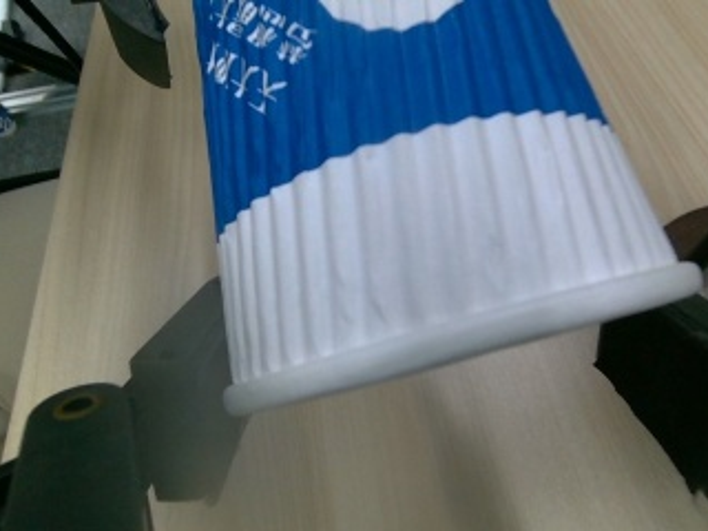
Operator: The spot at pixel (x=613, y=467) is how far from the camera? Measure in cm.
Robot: 14.4 cm or so.
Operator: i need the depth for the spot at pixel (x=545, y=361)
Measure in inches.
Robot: Estimated at 6.4 in.
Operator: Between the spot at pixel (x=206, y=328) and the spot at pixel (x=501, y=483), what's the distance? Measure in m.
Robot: It's about 0.115 m.
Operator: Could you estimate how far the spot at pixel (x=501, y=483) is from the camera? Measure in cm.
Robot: Its depth is about 14.6 cm.
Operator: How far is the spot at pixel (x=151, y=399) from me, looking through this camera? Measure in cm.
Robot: Estimated at 6.4 cm.
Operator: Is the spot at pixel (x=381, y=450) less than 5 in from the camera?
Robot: No.
